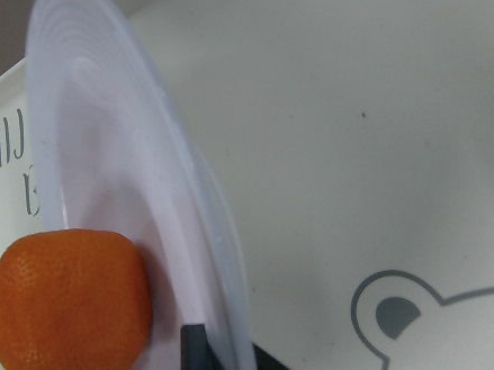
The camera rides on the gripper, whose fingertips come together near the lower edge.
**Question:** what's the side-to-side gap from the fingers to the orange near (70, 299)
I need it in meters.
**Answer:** Maybe 0.052 meters to the left.

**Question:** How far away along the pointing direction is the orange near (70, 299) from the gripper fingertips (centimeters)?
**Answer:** The orange near (70, 299) is 3.2 centimeters ahead.

